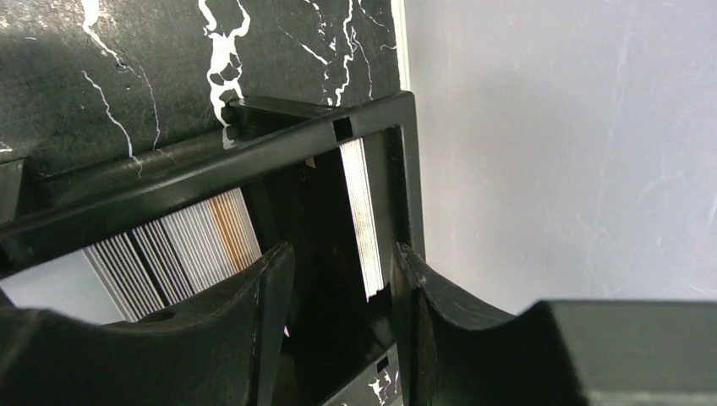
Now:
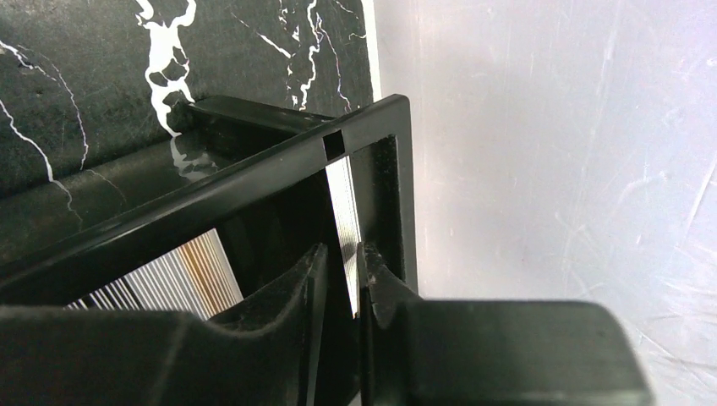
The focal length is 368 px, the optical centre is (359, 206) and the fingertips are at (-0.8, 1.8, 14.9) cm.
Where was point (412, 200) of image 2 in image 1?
[418, 189]
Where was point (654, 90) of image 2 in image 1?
[667, 91]
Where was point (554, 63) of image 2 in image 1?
[571, 69]
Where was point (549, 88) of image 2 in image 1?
[567, 93]
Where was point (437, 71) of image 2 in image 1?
[464, 80]
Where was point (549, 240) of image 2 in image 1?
[571, 243]
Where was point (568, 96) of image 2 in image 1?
[586, 100]
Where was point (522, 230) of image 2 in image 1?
[544, 233]
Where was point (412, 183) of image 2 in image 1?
[417, 173]
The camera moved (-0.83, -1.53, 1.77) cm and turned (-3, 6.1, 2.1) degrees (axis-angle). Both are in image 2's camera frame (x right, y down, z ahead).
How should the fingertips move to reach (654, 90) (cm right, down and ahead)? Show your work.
In image 1: (667, 91)
Lens distortion: small
Without the rotation = (667, 91) rotated by (3, -6.1, -2.1) degrees = (606, 69)
Disparity in x = 606 - 654 = -48 px
Pixels from centre = 606 - 359 = 247 px
Depth = (focal length × move right - pixels from centre × move ahead) / disparity = (368 × (-0.83) - 247 × 1.77) / (-48) = (-305.44 - 437.19) / (-48) = -742.63 / (-48) = 15.5 cm
Right of the camera ≈ 12.6 cm
Down from the camera ≈ -5.0 cm
Offset = (right, down, depth) - fingertips = (12.6, -5.0, 15.5) - (-0.8, 1.8, 14.9) = (13.4, -6.8, 0.6) cm
Would closing now pinch that exact spot? no
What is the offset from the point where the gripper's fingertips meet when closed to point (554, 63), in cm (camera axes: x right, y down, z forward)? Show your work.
In image 1: (571, 69)
Lens distortion: small
Without the rotation = (571, 69) rotated by (3, -6.1, -2.1) degrees = (520, 48)
Disparity in x = 520 - 554 = -34 px
Pixels from centre = 520 - 359 = 161 px
Depth = (focal length × move right - pixels from centre × move ahead) / disparity = (368 × (-0.83) - 161 × 1.77) / (-34) = (-305.44 - 284.97) / (-34) = -590.41 / (-34) = 17.4 cm
Right of the camera ≈ 9.3 cm
Down from the camera ≈ -6.9 cm
Offset = (right, down, depth) - fingertips = (9.3, -6.9, 17.4) - (-0.8, 1.8, 14.9) = (10.1, -8.7, 2.5) cm
Would closing now pinch that exact spot? no
